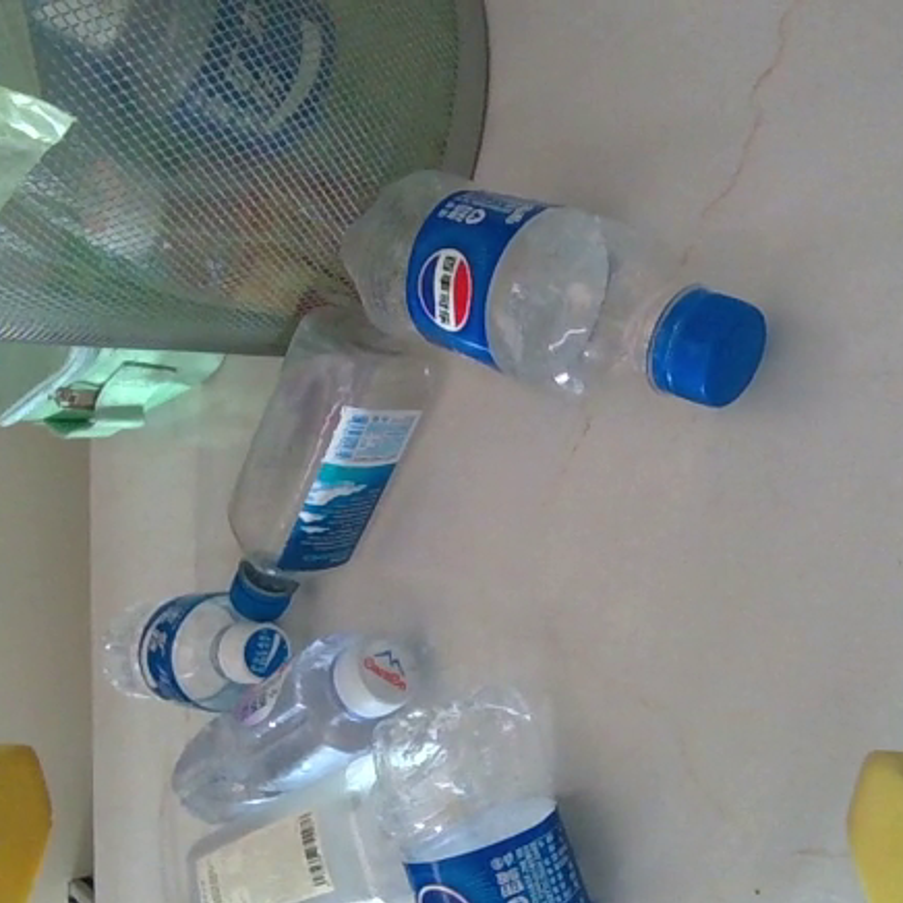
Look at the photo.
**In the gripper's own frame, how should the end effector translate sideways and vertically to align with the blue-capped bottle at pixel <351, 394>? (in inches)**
Shift 1.5 inches to the left and 1.4 inches down.

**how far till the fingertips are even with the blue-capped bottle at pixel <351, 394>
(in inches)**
Looks like 9.3 inches.

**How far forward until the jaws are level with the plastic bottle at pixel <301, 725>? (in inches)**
7.6 inches along the approach axis.

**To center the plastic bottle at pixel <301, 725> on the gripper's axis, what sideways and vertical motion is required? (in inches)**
To center the plastic bottle at pixel <301, 725> on the tool axis, the gripper moves 2.4 inches to the left and 6.6 inches down.

